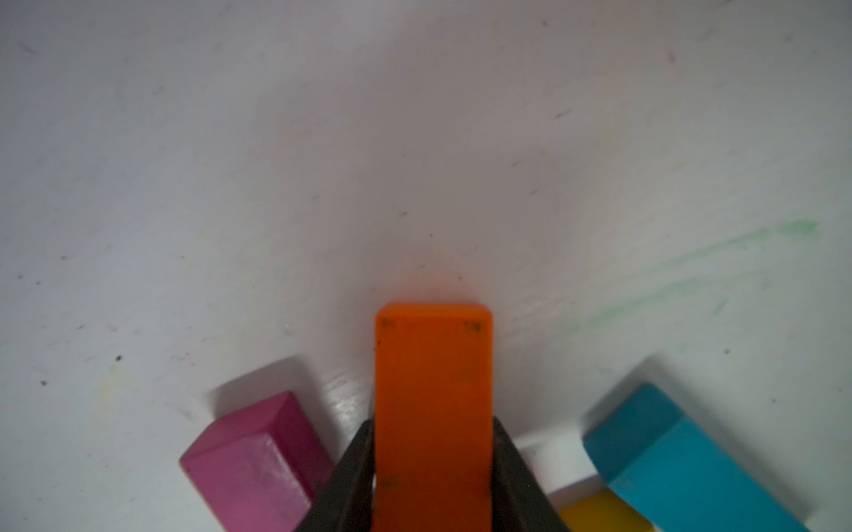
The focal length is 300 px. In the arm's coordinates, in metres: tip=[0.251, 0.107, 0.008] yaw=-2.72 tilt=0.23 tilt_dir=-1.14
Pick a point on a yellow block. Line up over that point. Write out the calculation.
Yellow block: at (599, 514)
Where the gripper would land: (427, 434)
Gap right in the picture ≈ 0.057 m
Gap up in the picture ≈ -0.026 m
Picture right, in the arm's axes = (cos(yaw), sin(yaw)) = (cos(-2.72), sin(-2.72)) = (-0.912, -0.409)
Picture up, in the arm's axes = (-sin(yaw), cos(yaw)) = (0.409, -0.912)
Move = gap right × picture right + gap up × picture up = 0.057 × (-0.912, -0.409) + (-0.026) × (0.409, -0.912) = (-0.063, 0.000) m
New position = tip + move = (0.251, 0.107) + (-0.063, 0.000) = (0.188, 0.107) m
Length of the move = √((-0.063)² + 0.000²) = 0.063 m
Lined up before the move (within 0.02 m)? 0.063 ≥ 0.02, so no
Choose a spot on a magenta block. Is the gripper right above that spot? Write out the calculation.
Magenta block: at (258, 466)
Where the gripper would land: (427, 434)
Gap right in the picture ≈ -0.045 m
Gap up in the picture ≈ 0.002 m
Picture right, in the arm's axes = (cos(yaw), sin(yaw)) = (cos(-2.72), sin(-2.72)) = (-0.912, -0.409)
Picture up, in the arm's axes = (-sin(yaw), cos(yaw)) = (0.409, -0.912)
Move = gap right × picture right + gap up × picture up = -0.045 × (-0.912, -0.409) + 0.002 × (0.409, -0.912) = (0.042, 0.017) m
New position = tip + move = (0.251, 0.107) + (0.042, 0.017) = (0.293, 0.124) m
Length of the move = √(0.042² + 0.017²) = 0.045 m
Lined up (within 0.02 m)? 0.045 ≥ 0.02, so no
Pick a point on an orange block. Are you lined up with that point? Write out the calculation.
Orange block: at (433, 340)
Where the gripper would land: (427, 434)
Gap right in the picture ≈ 0.002 m
Gap up in the picture ≈ 0.038 m
Picture right, in the arm's axes = (cos(yaw), sin(yaw)) = (cos(-2.72), sin(-2.72)) = (-0.912, -0.409)
Picture up, in the arm's axes = (-sin(yaw), cos(yaw)) = (0.409, -0.912)
Move = gap right × picture right + gap up × picture up = 0.002 × (-0.912, -0.409) + 0.038 × (0.409, -0.912) = (0.014, -0.035) m
New position = tip + move = (0.251, 0.107) + (0.014, -0.035) = (0.265, 0.072) m
Length of the move = √(0.014² + (-0.035)²) = 0.038 m
Lined up (within 0.02 m)? 0.038 ≥ 0.02, so no
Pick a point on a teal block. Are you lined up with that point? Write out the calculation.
Teal block: at (661, 462)
Where the gripper would land: (427, 434)
Gap right in the picture ≈ 0.064 m
Gap up in the picture ≈ 0.004 m
Picture right, in the arm's axes = (cos(yaw), sin(yaw)) = (cos(-2.72), sin(-2.72)) = (-0.912, -0.409)
Picture up, in the arm's axes = (-sin(yaw), cos(yaw)) = (0.409, -0.912)
Move = gap right × picture right + gap up × picture up = 0.064 × (-0.912, -0.409) + 0.004 × (0.409, -0.912) = (-0.057, -0.030) m
New position = tip + move = (0.251, 0.107) + (-0.057, -0.030) = (0.194, 0.077) m
Length of the move = √((-0.057)² + (-0.030)²) = 0.064 m
Lined up (within 0.02 m)? 0.064 ≥ 0.02, so no
